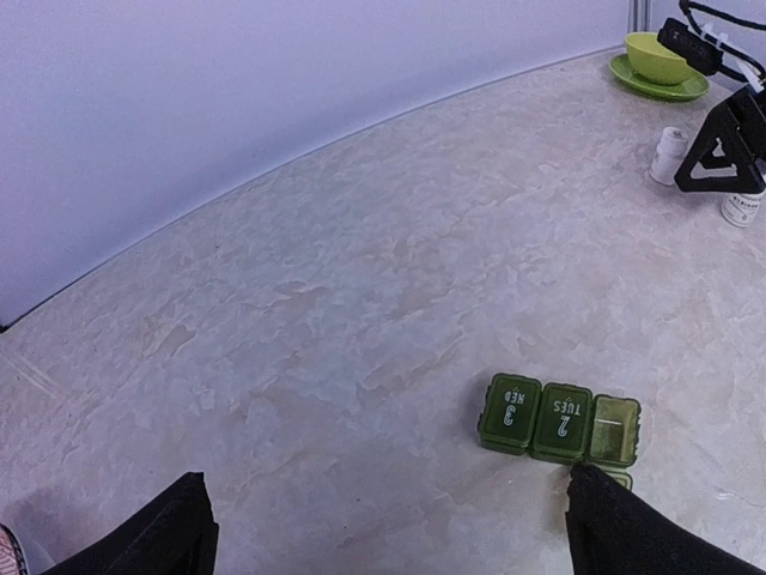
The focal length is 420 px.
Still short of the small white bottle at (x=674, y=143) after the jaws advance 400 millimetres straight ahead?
no
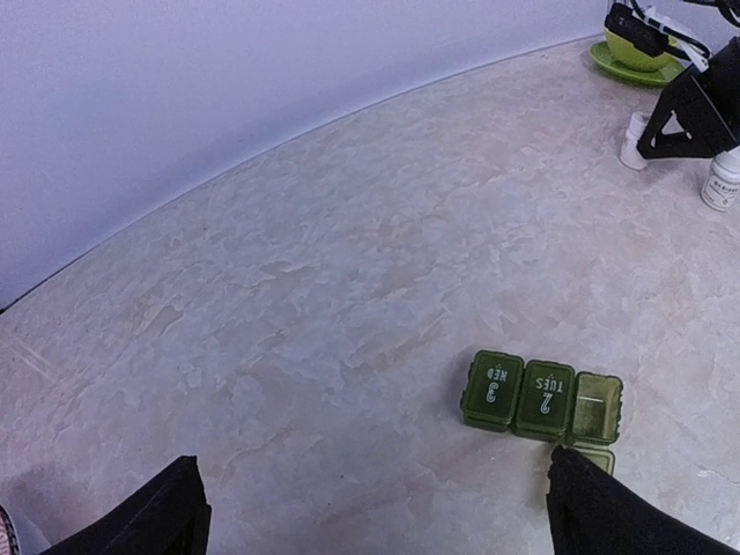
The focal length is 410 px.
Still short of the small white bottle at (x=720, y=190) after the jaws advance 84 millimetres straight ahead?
yes
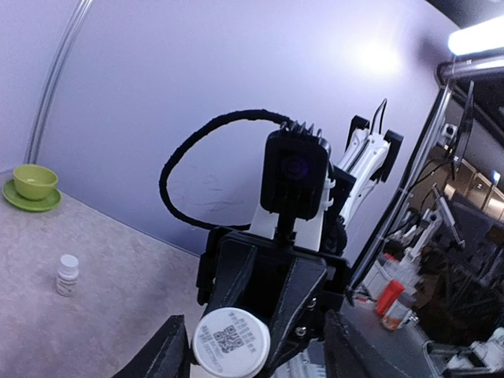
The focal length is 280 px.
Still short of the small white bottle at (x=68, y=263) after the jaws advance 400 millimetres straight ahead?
no
